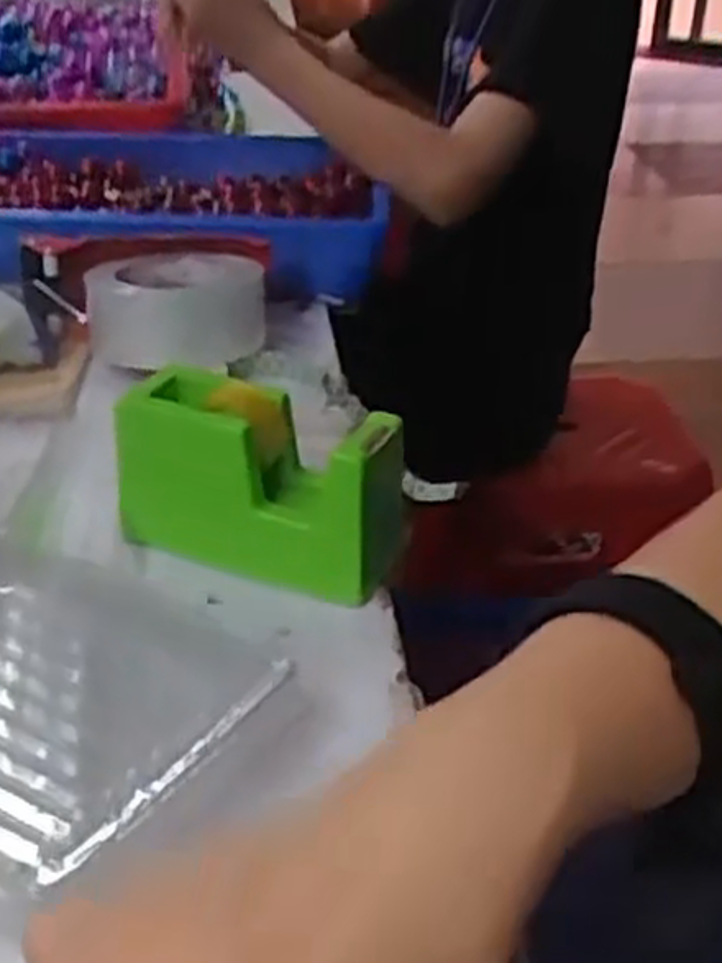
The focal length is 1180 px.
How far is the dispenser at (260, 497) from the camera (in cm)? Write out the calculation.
Edge pixels: (116, 449), (405, 519)
Real size: about 13.9 cm
Size in pixels = sqrt((405 - 116)^2 + (519 - 449)^2) = 297 px
Depth = focal length * real size / size in pixels = 1180 * 13.9 / 297 = 55.2 cm
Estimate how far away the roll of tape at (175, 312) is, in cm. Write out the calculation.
Edge pixels: (86, 313), (264, 307)
Real size: about 11.2 cm
Size in pixels = sqrt((264 - 86)^2 + (313 - 307)^2) = 178 px
Depth = focal length * real size / size in pixels = 1180 * 11.2 / 178 = 74.2 cm
